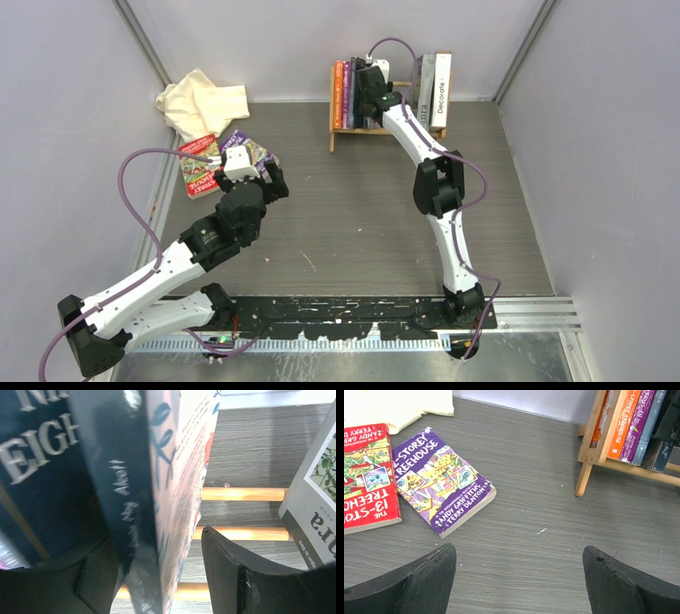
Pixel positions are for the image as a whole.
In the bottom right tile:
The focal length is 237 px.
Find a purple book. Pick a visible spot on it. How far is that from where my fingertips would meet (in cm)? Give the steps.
Where the fingertips would meet: pixel (518, 551), depth ≈ 14.9 cm
Purple book: pixel (441, 485), depth ≈ 42.6 cm
Ahead = object depth - fingertip depth = 42.6 - 14.9 = 27.7 cm
Right of the fingertips ≈ -14.4 cm
Down from the fingertips ≈ -8.4 cm
Total distance = √(ahead² + right² + down²) = √(27.7² + (-14.4)² + (-8.4)²) = 32.3 cm
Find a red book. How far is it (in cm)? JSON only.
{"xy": [348, 480], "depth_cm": 38.9}
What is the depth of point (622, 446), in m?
0.407
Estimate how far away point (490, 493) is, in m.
0.428
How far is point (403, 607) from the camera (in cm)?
8.4
